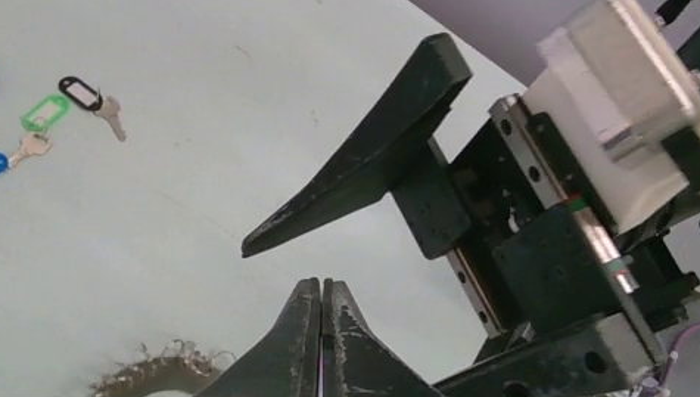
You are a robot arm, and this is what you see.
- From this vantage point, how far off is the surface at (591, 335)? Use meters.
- Looks like 0.199m.
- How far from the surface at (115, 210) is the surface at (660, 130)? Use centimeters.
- Around 48.5cm, point to point.
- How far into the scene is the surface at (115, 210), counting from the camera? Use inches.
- About 21.9in from the camera.
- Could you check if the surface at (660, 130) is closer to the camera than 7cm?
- No.
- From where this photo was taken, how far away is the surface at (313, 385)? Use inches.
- 3.4in from the camera.
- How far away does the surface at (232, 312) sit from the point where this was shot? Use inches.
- About 21.4in.
